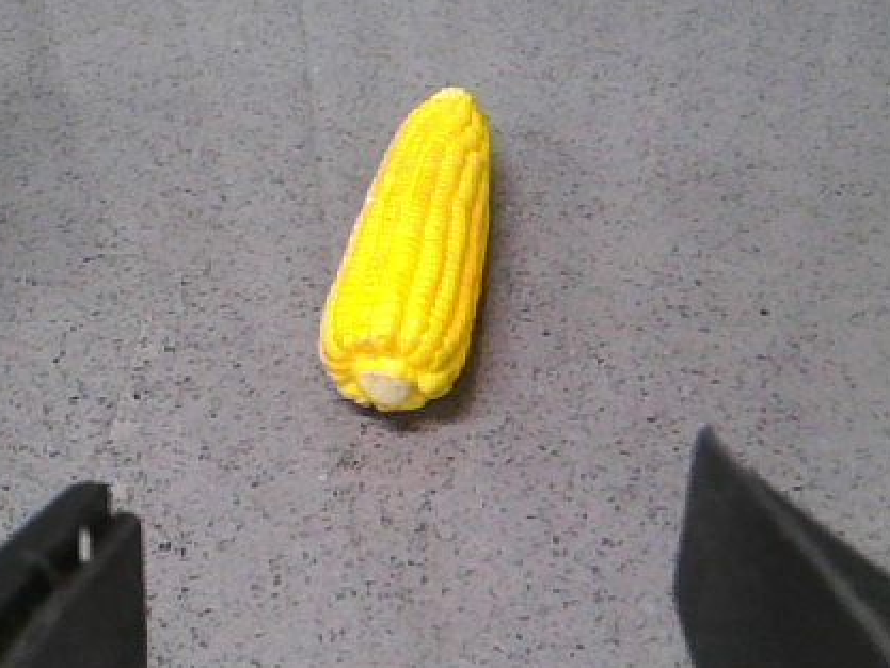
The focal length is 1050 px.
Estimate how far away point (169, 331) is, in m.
0.404
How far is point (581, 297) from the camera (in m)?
0.410
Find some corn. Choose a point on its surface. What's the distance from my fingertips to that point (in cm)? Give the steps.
Where the fingertips would meet: pixel (410, 549), depth ≈ 11.7 cm
Corn: pixel (398, 323), depth ≈ 34.0 cm
Forward = object depth − fingertip depth = 34.0 − 11.7 = 22.3 cm
Right of the fingertips ≈ 0.2 cm
Down from the fingertips ≈ -1.2 cm
Total distance = √(forward² + right² + down²) = √(22.3² + 0.2² + (-1.2)²) = 22.3 cm
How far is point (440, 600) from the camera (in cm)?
31.2
